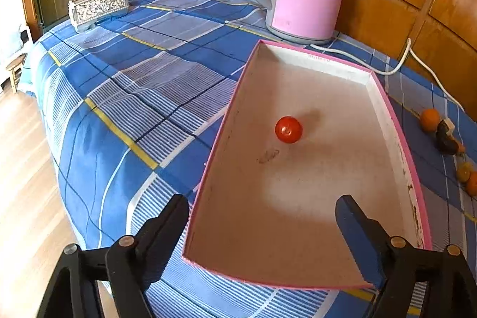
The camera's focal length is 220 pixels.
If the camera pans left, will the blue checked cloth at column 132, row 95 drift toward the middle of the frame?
Yes
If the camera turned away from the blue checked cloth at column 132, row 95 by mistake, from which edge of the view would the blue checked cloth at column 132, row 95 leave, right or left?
Left
